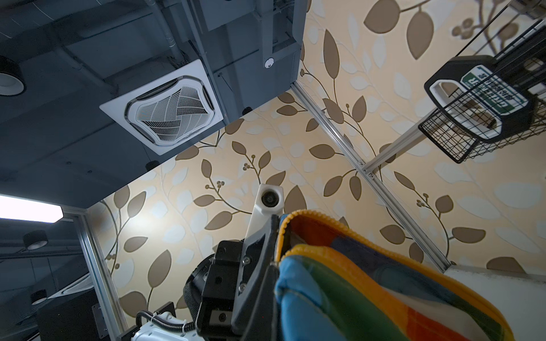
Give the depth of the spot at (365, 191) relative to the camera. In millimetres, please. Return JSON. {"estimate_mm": 816}
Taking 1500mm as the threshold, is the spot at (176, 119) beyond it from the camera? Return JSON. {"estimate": true}
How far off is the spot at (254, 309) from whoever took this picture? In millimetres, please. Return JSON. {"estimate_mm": 65}
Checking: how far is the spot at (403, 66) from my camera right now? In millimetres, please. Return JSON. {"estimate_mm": 488}
